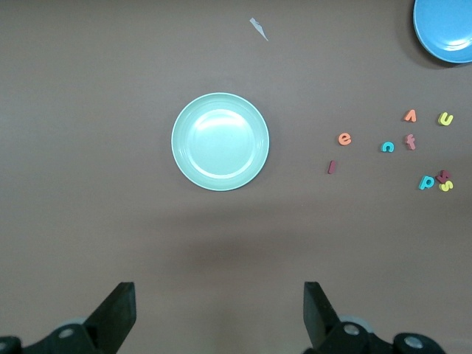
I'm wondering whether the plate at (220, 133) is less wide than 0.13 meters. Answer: No
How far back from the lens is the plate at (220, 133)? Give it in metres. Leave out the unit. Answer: 0.594
